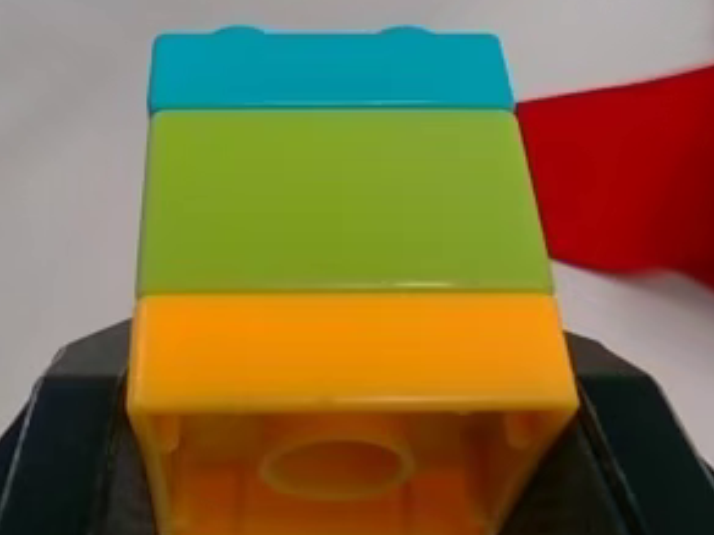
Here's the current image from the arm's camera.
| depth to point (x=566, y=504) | 7.4 cm |
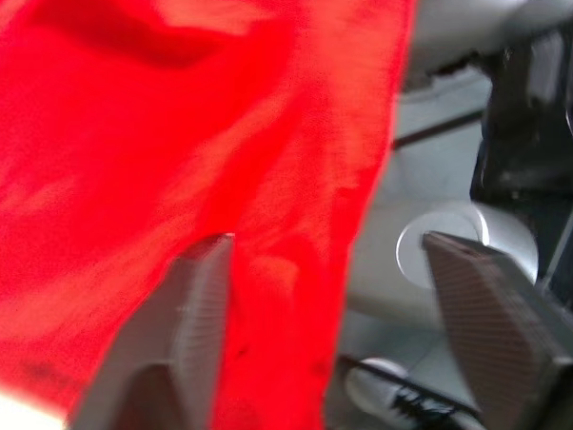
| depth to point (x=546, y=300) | 6.8 cm |
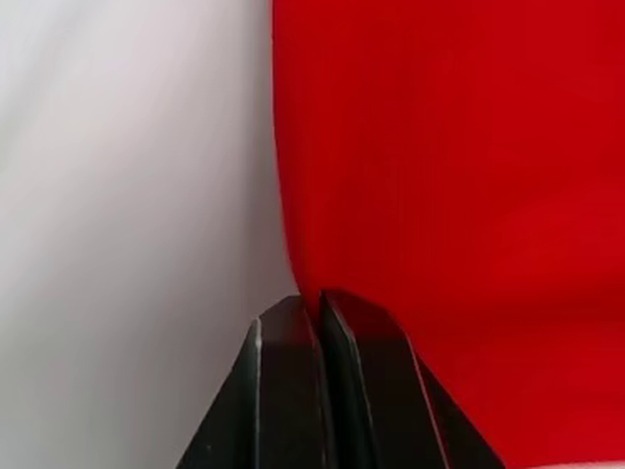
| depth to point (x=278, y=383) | 6.8 cm |
